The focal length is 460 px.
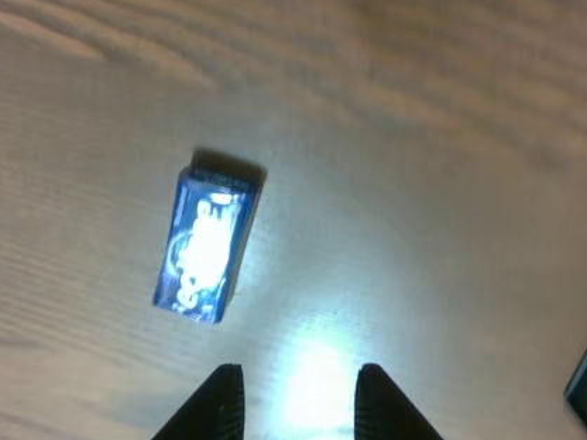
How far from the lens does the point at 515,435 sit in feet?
0.922

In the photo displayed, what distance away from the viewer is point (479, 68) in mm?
220

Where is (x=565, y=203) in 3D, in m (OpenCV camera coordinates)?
(0.141, -0.008, 0.236)

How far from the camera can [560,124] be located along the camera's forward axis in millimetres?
225

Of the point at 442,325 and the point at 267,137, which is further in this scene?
the point at 442,325

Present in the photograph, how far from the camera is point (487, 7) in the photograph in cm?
21.2

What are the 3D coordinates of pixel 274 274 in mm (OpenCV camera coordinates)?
(-11, 31, 261)

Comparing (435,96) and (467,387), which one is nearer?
(435,96)

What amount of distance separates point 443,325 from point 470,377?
40mm

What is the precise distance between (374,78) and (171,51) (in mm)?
102

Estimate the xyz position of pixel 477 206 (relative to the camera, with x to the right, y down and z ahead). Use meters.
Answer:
(0.097, -0.007, 0.240)

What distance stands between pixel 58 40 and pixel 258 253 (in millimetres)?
151

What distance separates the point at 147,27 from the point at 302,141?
0.312ft

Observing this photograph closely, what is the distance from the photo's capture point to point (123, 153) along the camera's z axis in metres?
0.247

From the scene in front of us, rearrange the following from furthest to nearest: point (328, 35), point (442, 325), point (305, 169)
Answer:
point (442, 325) → point (305, 169) → point (328, 35)

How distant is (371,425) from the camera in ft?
0.246

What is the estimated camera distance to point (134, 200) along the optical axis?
25.5 cm

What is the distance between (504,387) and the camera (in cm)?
27.1

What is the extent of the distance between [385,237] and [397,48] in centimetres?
9.6

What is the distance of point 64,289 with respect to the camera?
276mm

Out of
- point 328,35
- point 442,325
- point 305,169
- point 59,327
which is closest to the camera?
point 328,35

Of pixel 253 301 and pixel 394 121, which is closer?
pixel 394 121

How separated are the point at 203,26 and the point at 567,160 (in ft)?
0.635
